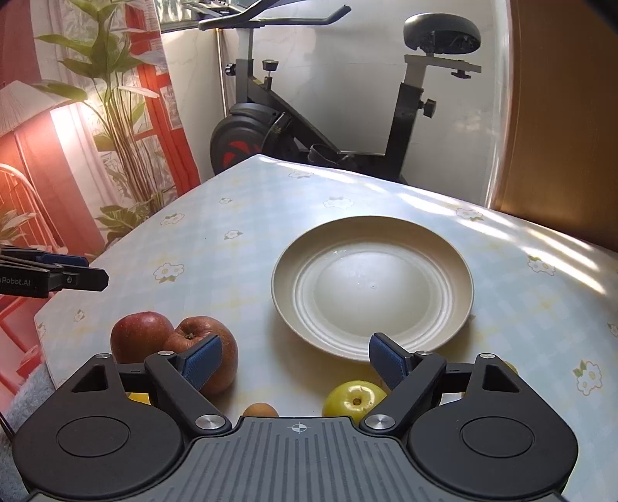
The photo places the spot at (462, 310) at a depth of 23 cm.
Between the spot at (233, 273) and the spot at (522, 356), the nearer to the camera turns out to be the spot at (522, 356).
Seen from the camera, of the spot at (153, 365) and the spot at (381, 263) the further one is the spot at (381, 263).
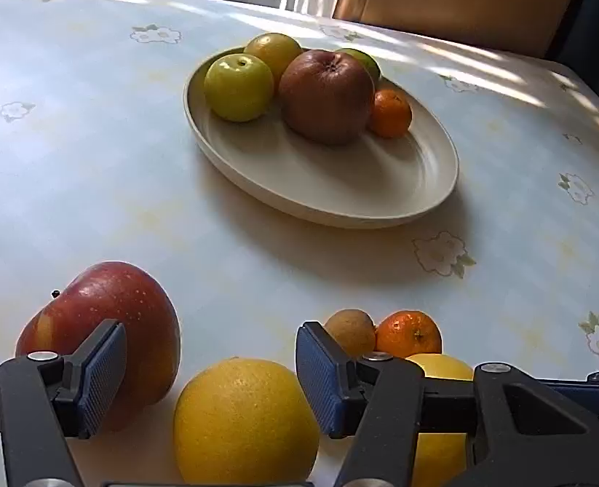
The photo places the spot at (117, 474) at a depth of 20 cm.
Between the spot at (124, 403) and the spot at (61, 409), the nearer to the camera turns out to be the spot at (61, 409).
Seen from the camera, of the spot at (372, 328) and the spot at (247, 145) the further one is the spot at (247, 145).
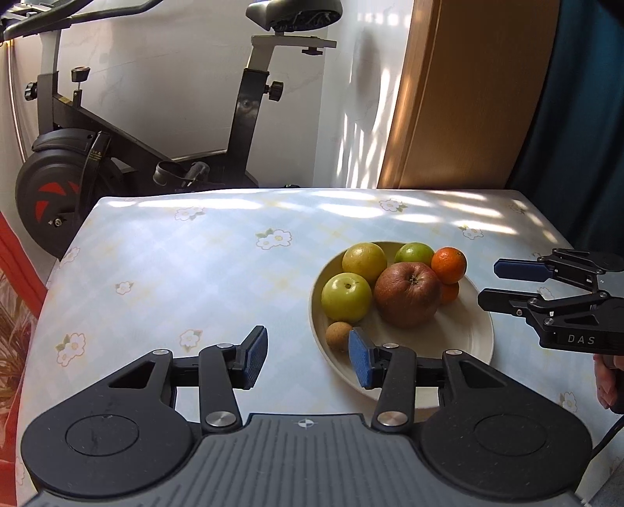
The photo places the spot at (283, 352) at a depth of 26 cm.
Between the spot at (102, 68) and the spot at (421, 89), the nearer to the camera turns out to be the spot at (421, 89).
Seen from the camera, of the spot at (326, 379) and the spot at (213, 381) the further one is the spot at (326, 379).
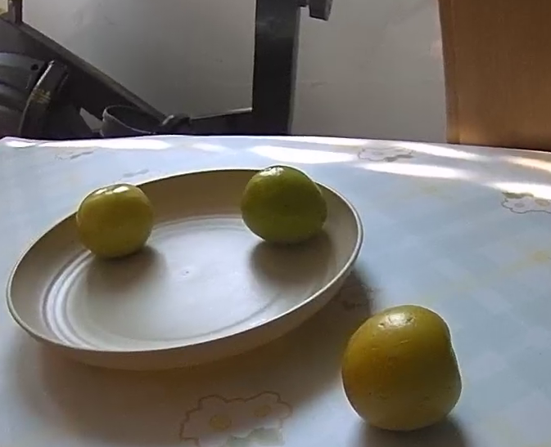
The photo places the spot at (58, 179) at a depth of 55 cm.
Between the spot at (360, 72) and the spot at (223, 282), the nearer to the camera turns out to be the spot at (223, 282).
Seen from the camera, of the spot at (135, 256) and the spot at (376, 114) the further one is the spot at (376, 114).
